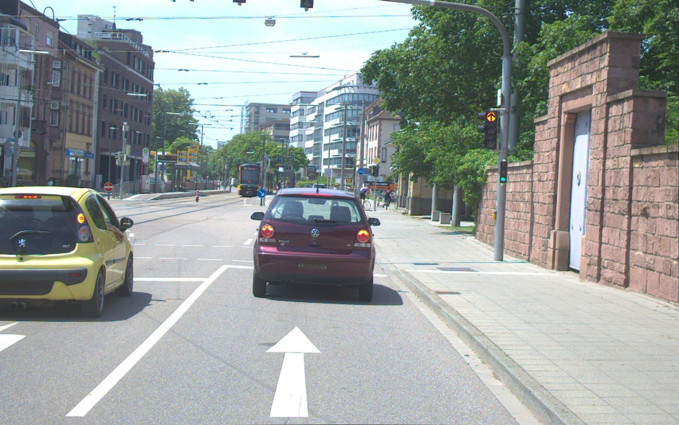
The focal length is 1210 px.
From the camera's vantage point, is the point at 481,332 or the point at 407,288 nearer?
the point at 481,332

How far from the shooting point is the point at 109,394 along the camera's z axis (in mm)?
8825

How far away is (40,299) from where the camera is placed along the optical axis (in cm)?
1311

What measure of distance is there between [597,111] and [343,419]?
14.4 metres

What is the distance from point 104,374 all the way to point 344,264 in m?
6.20

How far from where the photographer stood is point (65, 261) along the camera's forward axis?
1312 cm

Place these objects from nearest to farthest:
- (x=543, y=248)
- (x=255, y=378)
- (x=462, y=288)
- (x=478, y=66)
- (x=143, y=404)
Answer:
1. (x=143, y=404)
2. (x=255, y=378)
3. (x=462, y=288)
4. (x=543, y=248)
5. (x=478, y=66)

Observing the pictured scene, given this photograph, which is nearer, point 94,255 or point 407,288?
point 94,255

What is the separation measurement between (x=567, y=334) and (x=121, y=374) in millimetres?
4613

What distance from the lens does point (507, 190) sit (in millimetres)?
30472

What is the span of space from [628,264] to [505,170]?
13496 millimetres

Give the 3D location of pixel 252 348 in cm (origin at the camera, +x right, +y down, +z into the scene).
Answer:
(-78, 129, 1124)

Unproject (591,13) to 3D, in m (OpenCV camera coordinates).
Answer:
(7.09, -5.39, 33.84)

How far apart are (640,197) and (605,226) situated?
6.43ft

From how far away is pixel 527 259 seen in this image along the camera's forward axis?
84.2 ft

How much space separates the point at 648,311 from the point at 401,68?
24813 mm

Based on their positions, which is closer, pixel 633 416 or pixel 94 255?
pixel 633 416

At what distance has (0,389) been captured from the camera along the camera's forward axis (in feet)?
29.2

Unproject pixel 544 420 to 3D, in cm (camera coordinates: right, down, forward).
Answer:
(139, 141, 811)

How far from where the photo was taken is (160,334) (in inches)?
478

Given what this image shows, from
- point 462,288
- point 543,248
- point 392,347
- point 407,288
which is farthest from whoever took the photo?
point 543,248

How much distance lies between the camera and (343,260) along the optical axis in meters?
15.6

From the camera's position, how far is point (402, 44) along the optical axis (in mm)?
40559
